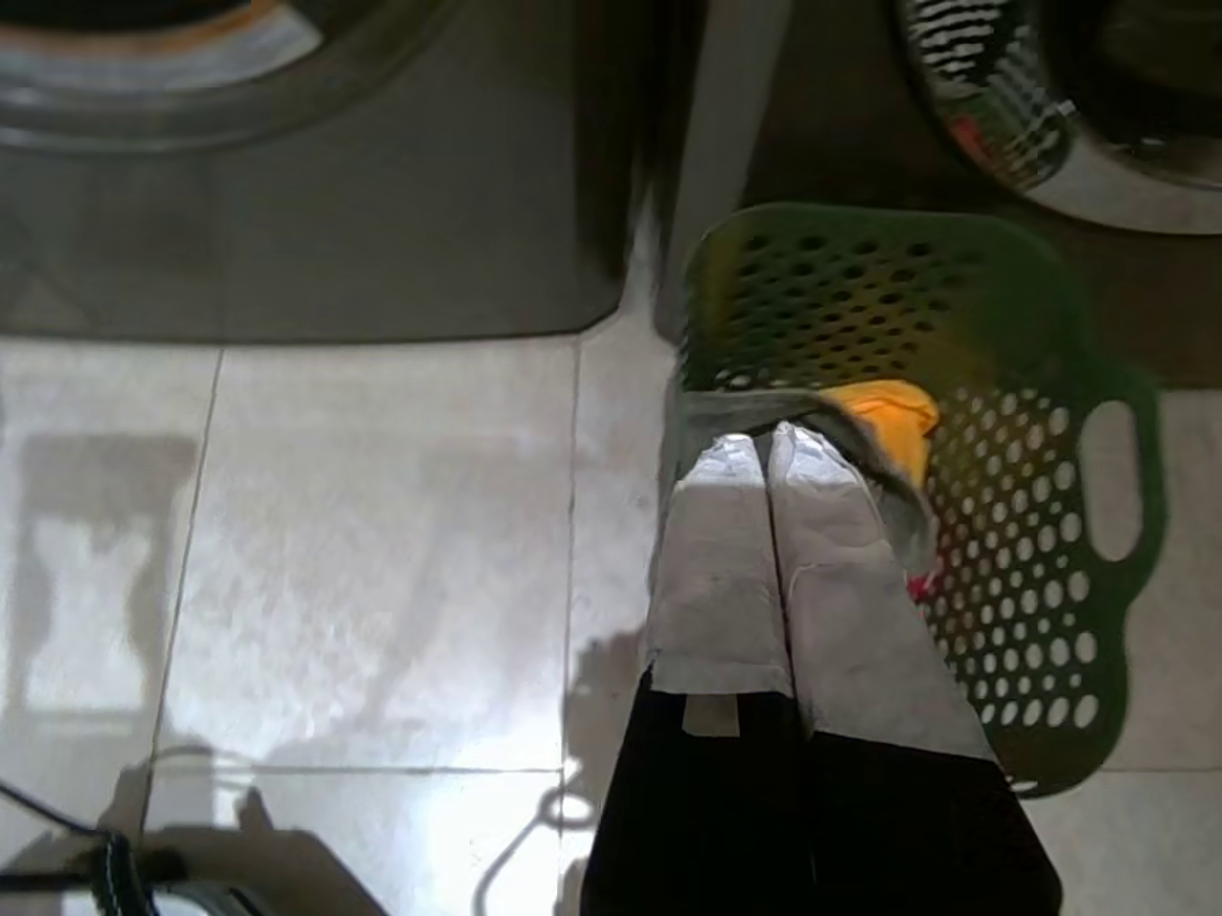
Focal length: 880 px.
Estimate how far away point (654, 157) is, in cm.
68.4
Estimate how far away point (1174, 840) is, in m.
0.788
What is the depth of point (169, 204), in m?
0.615
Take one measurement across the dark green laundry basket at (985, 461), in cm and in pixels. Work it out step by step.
Real size ≈ 34.7 cm
Edge pixels: (771, 204), (1123, 627)
Size in pixels = sqrt((1123 - 771)^2 + (627 - 204)^2) = 550 px
